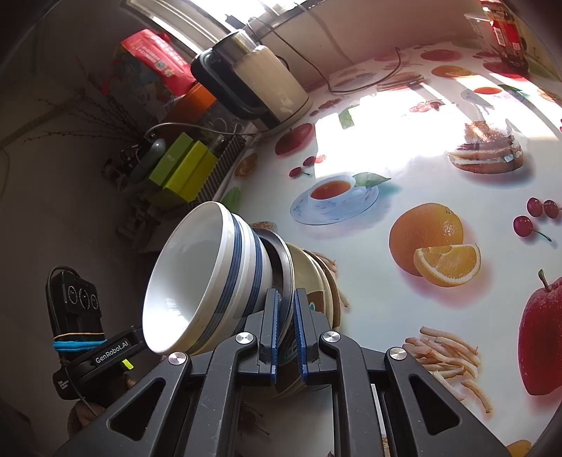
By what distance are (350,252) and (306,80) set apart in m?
0.557

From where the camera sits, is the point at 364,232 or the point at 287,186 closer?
the point at 364,232

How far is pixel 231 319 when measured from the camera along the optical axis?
102 mm

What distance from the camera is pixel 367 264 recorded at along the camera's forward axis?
16.8 centimetres

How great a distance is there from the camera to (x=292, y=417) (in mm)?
135

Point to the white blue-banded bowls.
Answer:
[207,278]

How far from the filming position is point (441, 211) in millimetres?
142

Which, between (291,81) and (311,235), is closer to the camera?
(311,235)

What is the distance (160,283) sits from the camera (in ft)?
0.536

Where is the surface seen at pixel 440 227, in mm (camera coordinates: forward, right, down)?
(137, 127, -9)

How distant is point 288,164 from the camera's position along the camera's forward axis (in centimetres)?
32.6

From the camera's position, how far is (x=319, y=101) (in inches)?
15.39

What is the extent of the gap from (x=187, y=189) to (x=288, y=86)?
1.073ft

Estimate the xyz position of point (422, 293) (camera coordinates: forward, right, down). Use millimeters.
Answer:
(127, 101, 39)

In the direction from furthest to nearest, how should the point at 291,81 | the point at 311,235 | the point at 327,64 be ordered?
1. the point at 327,64
2. the point at 291,81
3. the point at 311,235

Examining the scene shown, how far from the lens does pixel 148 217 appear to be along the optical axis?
75.9cm

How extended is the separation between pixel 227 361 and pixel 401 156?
0.235 meters

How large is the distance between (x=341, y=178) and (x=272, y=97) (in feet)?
0.856
